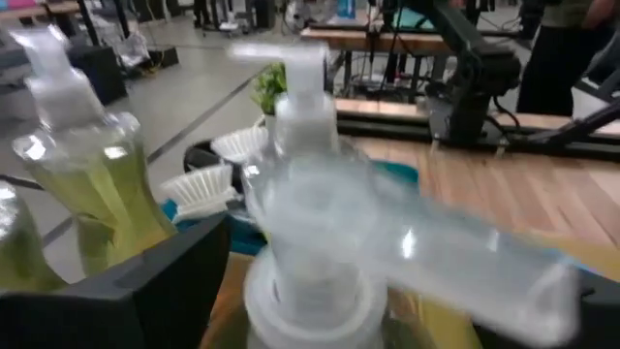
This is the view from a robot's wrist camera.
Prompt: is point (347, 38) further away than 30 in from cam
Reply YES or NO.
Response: YES

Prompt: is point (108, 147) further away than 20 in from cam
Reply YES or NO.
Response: NO

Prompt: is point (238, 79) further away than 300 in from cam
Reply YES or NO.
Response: NO

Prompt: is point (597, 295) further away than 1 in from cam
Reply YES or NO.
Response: YES

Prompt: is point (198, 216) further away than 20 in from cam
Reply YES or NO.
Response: NO

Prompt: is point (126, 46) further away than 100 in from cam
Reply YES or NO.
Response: YES

